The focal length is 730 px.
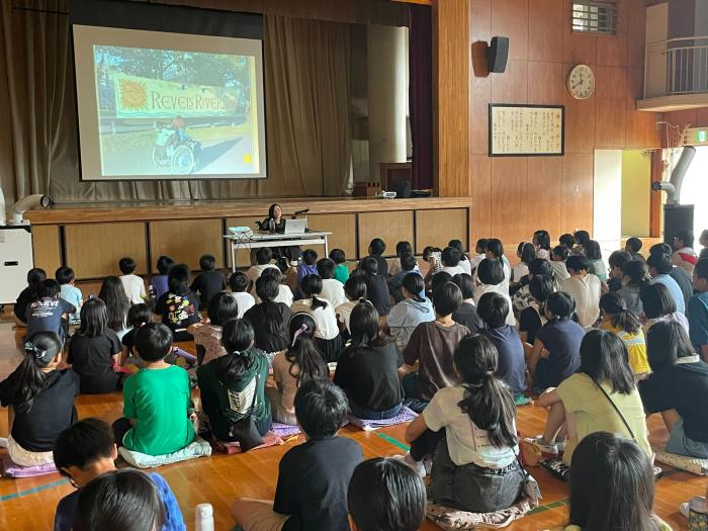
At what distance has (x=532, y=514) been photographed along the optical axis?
3037 mm

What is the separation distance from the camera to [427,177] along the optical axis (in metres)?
11.4

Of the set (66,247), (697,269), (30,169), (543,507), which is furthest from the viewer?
(30,169)

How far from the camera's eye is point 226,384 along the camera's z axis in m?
3.67

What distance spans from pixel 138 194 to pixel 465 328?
8.77 metres

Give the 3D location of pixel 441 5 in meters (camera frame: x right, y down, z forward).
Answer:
(1.28, -3.81, 10.67)

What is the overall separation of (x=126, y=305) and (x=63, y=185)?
634 centimetres

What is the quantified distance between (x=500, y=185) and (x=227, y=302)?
817 centimetres

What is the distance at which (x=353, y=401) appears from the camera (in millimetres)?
4148

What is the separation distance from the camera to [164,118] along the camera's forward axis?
422 inches

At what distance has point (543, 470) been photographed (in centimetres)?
350

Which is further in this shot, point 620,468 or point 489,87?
point 489,87

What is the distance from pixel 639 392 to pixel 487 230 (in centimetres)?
853

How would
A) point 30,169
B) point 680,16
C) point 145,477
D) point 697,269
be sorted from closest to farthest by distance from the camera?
point 145,477
point 697,269
point 30,169
point 680,16

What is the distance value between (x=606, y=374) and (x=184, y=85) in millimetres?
9118

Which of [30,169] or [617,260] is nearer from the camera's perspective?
[617,260]

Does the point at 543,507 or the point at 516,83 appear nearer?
the point at 543,507

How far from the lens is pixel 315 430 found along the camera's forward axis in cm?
241

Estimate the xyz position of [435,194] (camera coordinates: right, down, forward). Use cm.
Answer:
(123, -107, 1102)

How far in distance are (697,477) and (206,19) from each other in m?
9.48

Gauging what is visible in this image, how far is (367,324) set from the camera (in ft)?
12.9

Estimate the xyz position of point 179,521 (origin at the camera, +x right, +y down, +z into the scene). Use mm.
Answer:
(-524, 768, 2186)

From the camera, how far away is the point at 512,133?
466 inches
